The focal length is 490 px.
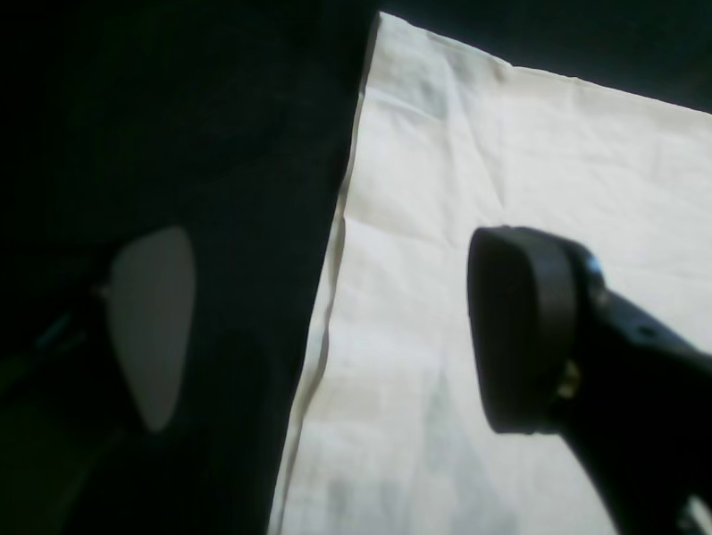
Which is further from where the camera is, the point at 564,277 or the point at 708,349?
the point at 708,349

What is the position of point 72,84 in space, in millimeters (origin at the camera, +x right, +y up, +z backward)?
(-135, 87, -229)

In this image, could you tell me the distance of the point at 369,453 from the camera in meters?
0.224

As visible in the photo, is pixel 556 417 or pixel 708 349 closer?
pixel 556 417

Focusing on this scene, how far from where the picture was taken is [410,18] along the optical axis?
266 millimetres

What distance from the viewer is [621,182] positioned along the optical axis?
0.276 m

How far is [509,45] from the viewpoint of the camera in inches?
10.88

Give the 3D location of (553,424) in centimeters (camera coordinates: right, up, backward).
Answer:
(3.4, -2.7, -8.4)

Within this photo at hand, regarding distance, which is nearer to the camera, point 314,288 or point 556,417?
point 556,417

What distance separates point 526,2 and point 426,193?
0.439 feet

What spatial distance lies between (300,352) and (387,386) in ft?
0.145

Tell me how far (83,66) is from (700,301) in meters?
0.347

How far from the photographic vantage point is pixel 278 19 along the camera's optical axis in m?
0.252

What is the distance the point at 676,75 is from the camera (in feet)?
0.970

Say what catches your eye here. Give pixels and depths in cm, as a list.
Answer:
- T-shirt (610, 188): 27.4 cm

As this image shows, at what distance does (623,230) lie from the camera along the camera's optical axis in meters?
0.272

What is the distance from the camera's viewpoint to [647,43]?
29.5 centimetres

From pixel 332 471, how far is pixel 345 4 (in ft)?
0.775
